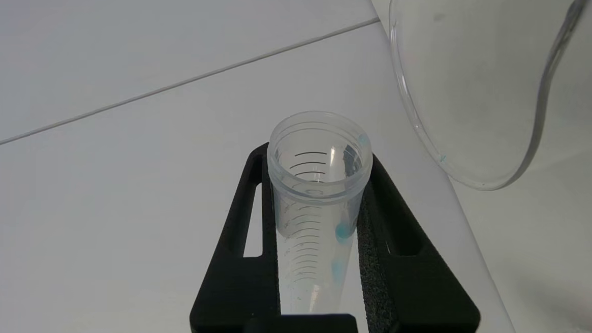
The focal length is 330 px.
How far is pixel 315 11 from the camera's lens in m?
0.41

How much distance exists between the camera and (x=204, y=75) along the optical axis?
398 mm

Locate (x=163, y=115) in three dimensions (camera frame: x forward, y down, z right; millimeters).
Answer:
(389, -62, -160)

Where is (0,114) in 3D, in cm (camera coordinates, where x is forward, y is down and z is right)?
(39.6, -6.6, -37.1)

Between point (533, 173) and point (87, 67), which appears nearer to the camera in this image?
point (533, 173)

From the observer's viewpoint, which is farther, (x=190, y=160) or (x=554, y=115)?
(x=190, y=160)

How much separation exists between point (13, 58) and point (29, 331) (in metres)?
0.34

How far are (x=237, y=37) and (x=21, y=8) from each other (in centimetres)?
29.8

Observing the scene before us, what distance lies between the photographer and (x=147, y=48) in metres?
0.41

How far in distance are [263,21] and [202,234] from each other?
0.27 meters

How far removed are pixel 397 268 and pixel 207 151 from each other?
33.2 cm

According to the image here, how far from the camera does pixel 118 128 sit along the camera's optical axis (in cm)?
38.7

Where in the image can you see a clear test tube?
[315, 200]

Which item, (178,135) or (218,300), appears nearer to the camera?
(218,300)

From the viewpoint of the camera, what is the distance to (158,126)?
0.39 meters

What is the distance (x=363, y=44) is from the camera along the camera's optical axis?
40.4cm

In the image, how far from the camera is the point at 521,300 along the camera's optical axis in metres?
0.32

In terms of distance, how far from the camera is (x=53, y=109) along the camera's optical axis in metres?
0.40
